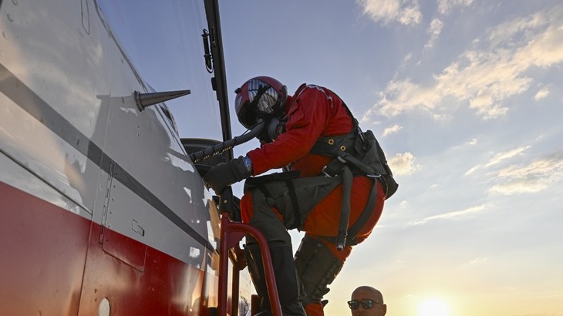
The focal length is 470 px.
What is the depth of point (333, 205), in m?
1.904
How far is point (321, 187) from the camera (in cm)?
188.3
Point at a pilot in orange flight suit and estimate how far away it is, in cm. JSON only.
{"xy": [308, 215], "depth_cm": 191.2}
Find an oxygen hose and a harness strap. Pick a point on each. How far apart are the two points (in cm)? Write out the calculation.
Oxygen hose: at (227, 144), depth ≈ 213.8 cm
Harness strap: at (344, 207), depth ≈ 184.2 cm
Difference across the image ≈ 56.7 cm
Depth difference = 213.8 - 184.2 = 29.6 cm
Distance = √(difference across the image² + depth difference²) = √(56.7² + 29.6²) = 64.0 cm
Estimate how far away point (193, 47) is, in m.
2.195
